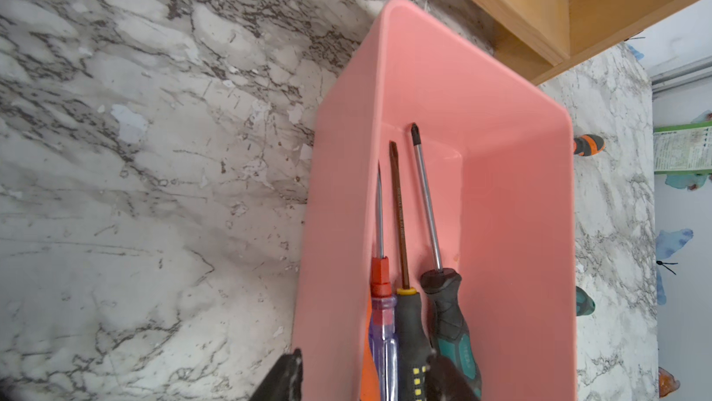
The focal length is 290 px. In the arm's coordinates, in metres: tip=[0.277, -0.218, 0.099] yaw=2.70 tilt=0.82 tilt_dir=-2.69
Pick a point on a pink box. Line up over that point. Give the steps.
Pink box: at (416, 75)
Going straight down, the gripper lands at: (350, 360)
Error right in the image ≈ 0.051 m
Error up in the image ≈ 0.120 m
Image right, in the arm's axes = (cos(yaw), sin(yaw)) = (cos(2.70), sin(2.70)) = (-0.904, 0.427)
Image up, in the arm's axes = (-sin(yaw), cos(yaw)) = (-0.427, -0.904)
Move = error right * image right + error up * image up = 0.051 * (-0.904, 0.427) + 0.120 * (-0.427, -0.904) = (-0.097, -0.087) m
New position = tip + move = (0.277, -0.218) + (-0.097, -0.087) = (0.180, -0.305) m
Distance to move = sqrt((-0.097)^2 + (-0.087)^2) = 0.130 m
Lined up before the move (within 0.02 m)? 0.130 >= 0.02, so no
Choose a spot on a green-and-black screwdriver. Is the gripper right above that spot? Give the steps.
Green-and-black screwdriver: at (442, 280)
Going straight down, the gripper lands at: (350, 360)
Error right in the image ≈ 0.098 m
Error up in the image ≈ 0.015 m
Image right, in the arm's axes = (cos(yaw), sin(yaw)) = (cos(2.70), sin(2.70)) = (-0.904, 0.427)
Image up, in the arm's axes = (-sin(yaw), cos(yaw)) = (-0.427, -0.904)
Move = error right * image right + error up * image up = 0.098 * (-0.904, 0.427) + 0.015 * (-0.427, -0.904) = (-0.095, 0.028) m
New position = tip + move = (0.277, -0.218) + (-0.095, 0.028) = (0.182, -0.190) m
Distance to move = sqrt((-0.095)^2 + 0.028^2) = 0.099 m
Lined up (within 0.02 m)? 0.099 >= 0.02, so no
